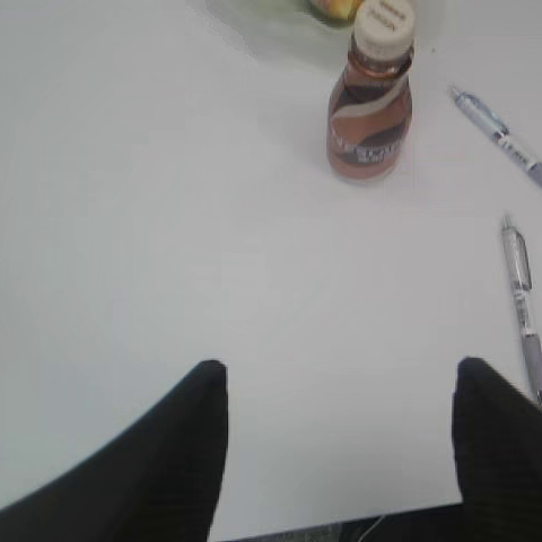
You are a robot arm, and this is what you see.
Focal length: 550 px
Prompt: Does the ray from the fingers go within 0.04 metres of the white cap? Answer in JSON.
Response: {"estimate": false}

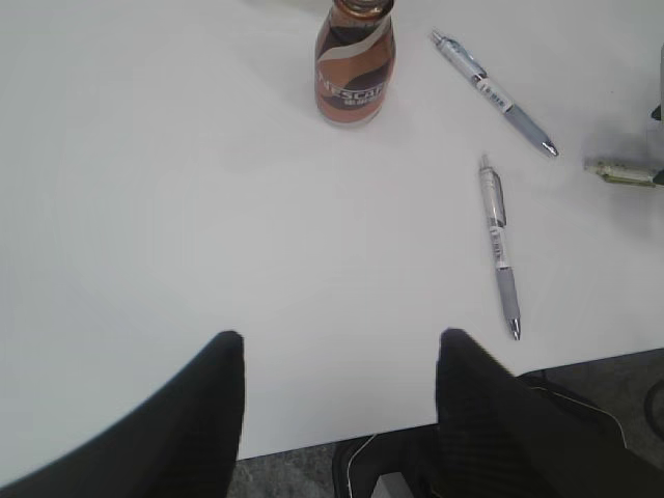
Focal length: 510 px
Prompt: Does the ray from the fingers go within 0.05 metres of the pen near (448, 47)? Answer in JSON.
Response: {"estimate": false}

